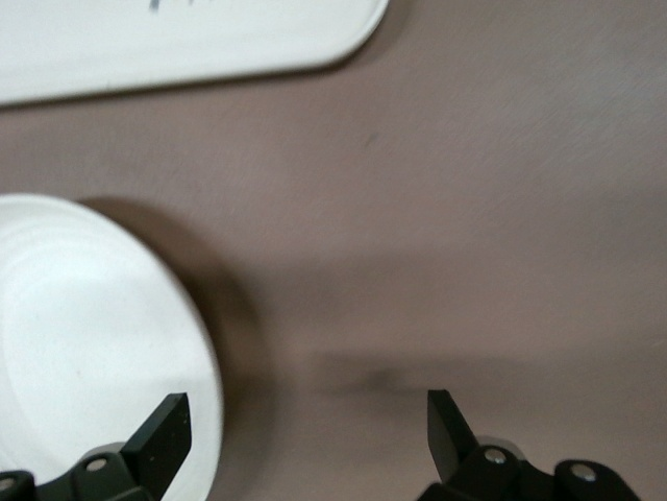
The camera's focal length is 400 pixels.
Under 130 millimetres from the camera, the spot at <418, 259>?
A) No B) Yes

A

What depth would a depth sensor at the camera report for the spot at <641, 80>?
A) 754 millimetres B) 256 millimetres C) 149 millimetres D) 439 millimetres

C

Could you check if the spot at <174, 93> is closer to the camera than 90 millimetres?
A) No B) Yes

A

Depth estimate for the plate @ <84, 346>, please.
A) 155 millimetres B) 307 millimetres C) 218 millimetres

C

